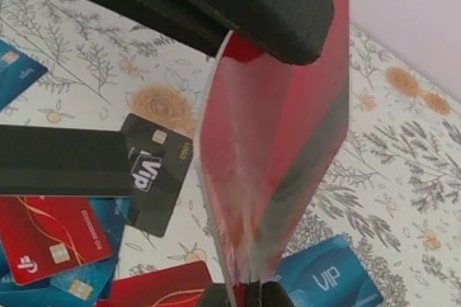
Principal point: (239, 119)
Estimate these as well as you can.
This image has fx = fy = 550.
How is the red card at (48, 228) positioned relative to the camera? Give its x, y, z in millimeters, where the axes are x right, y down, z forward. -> (-109, 62, 309)
